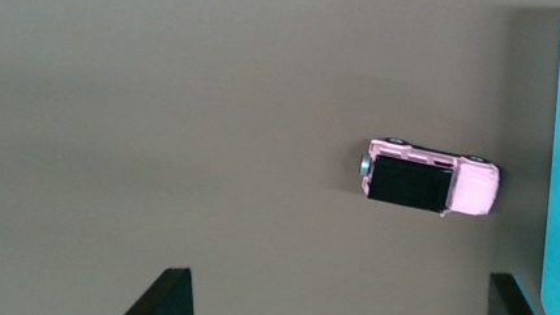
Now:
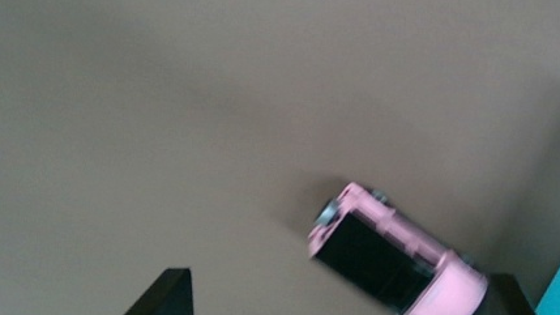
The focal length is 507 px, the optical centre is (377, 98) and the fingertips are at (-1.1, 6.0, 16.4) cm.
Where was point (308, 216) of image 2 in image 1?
[355, 174]
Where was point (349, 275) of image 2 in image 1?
[395, 200]
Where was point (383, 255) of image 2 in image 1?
[412, 176]
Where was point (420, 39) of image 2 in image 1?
[383, 22]
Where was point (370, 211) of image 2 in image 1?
[391, 151]
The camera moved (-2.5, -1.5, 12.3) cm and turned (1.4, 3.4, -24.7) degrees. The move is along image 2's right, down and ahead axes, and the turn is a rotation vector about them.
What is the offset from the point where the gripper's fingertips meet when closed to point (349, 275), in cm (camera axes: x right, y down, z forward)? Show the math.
In image 1: (395, 200)
Lens distortion: small
Without the rotation = (395, 200) rotated by (-1.4, -3.4, 24.7) degrees = (319, 205)
Parallax in y = 205 - 275 = -70 px
Pixels from centre = 205 - 98 = 107 px
Depth = (focal length * move down - pixels from centre * move ahead) / parallax = (507 * (-1.5) - 107 * 12.3) / (-70) = (-760.5 - 1316.1) / (-70) = -2076.6 / (-70) = 29.7 cm
Right of the camera = (x - centre x) * depth / focal length = (349 - 377) * 29.7 / 507 = -1.6 cm
Down from the camera = (y - centre y) * depth / focal length = (275 - 98) * 29.7 / 507 = 10.4 cm
Offset = (right, down, depth) - fingertips = (-1.6, 10.4, 29.7) - (-1.1, 6.0, 16.4) = (-0.5, 4.4, 13.3) cm
Between the fingers? no
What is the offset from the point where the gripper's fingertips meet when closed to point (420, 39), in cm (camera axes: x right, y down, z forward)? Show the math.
In image 1: (383, 22)
Lens distortion: small
Without the rotation = (383, 22) rotated by (-1.4, -3.4, 24.7) degrees = (382, 37)
Parallax in x = 382 - 420 = -38 px
Pixels from centre = 382 - 377 = 5 px
Depth = (focal length * move right - pixels from centre * move ahead) / parallax = (507 * (-2.5) - 5 * 12.3) / (-38) = (-1267.5 - 61.5) / (-38) = -1329 / (-38) = 35.0 cm
Right of the camera = (x - centre x) * depth / focal length = (420 - 377) * 35.0 / 507 = 3.0 cm
Down from the camera = (y - centre y) * depth / focal length = (39 - 98) * 35.0 / 507 = -4.1 cm
Offset = (right, down, depth) - fingertips = (3.0, -4.1, 35.0) - (-1.1, 6.0, 16.4) = (4.1, -10.1, 18.6) cm
Between the fingers? no
